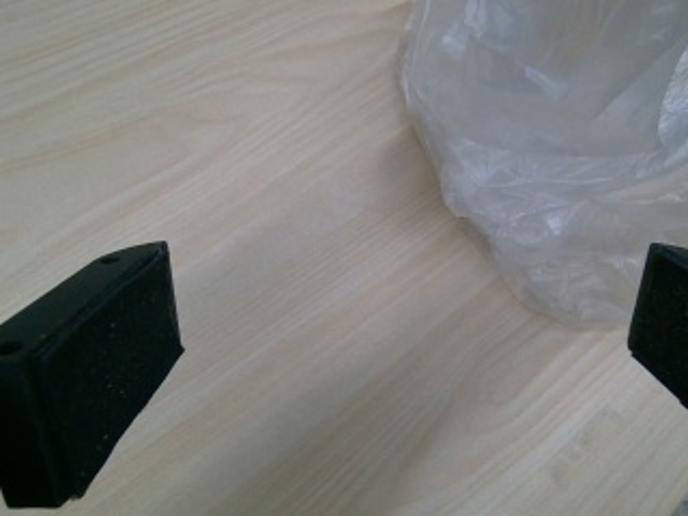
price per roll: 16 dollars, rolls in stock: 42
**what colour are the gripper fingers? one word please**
black

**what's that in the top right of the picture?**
a clear plastic bag

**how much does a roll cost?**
a roll costs 16 dollars.

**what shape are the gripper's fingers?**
they're blocky and roughly rectangular.

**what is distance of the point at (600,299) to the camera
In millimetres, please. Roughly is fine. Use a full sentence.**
The point at (600,299) lies at roughly 192mm from the camera.

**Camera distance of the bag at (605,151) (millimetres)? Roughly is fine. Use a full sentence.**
The distance between the camera and the bag at (605,151) comes out to 220mm.

